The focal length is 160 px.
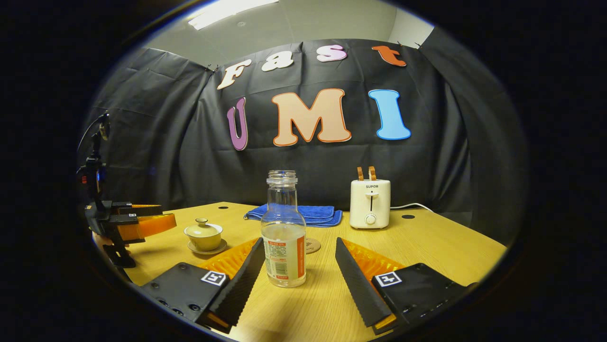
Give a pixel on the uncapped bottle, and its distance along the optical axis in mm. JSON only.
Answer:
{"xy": [283, 230], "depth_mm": 163}

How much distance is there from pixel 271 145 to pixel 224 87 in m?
0.772

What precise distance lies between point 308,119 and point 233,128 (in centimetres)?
47.4

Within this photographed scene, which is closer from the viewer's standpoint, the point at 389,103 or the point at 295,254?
the point at 295,254

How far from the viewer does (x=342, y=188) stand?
0.647 m

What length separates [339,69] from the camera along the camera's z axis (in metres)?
0.603

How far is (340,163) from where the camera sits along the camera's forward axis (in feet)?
2.106

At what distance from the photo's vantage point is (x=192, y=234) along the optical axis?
0.232 meters

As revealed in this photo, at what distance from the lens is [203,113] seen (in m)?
0.914

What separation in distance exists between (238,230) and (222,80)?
128.3cm

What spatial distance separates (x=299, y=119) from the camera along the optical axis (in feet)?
2.246

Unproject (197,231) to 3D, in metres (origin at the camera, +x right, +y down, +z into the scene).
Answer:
(-0.235, 0.139, 0.252)

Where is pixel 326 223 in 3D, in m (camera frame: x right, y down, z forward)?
(0.075, 0.178, 0.475)

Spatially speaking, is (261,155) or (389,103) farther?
(261,155)

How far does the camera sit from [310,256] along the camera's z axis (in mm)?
274

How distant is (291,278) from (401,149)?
0.650 metres

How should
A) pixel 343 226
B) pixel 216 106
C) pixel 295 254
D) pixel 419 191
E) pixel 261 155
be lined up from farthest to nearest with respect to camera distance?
pixel 216 106 → pixel 261 155 → pixel 419 191 → pixel 343 226 → pixel 295 254

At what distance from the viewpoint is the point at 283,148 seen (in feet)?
2.373
